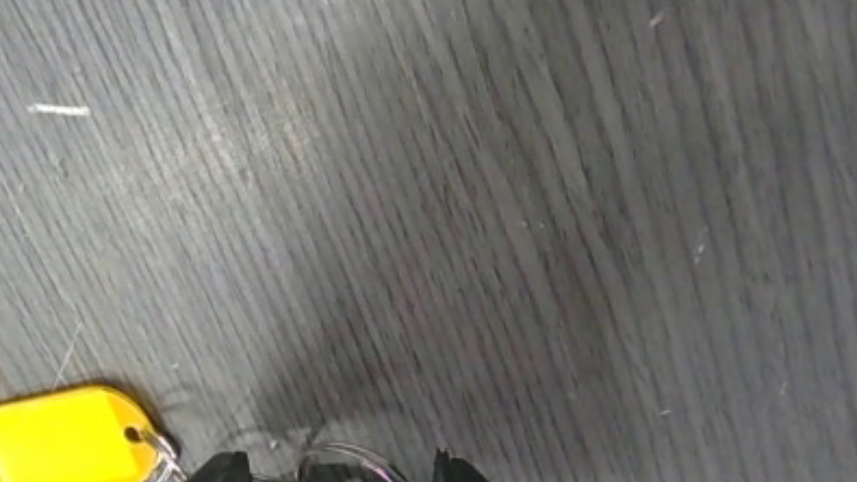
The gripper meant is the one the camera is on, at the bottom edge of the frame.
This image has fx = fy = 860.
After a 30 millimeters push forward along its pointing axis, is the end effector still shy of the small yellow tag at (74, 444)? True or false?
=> False
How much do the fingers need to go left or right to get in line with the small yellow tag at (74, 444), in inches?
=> Roughly 2.0 inches to the left.
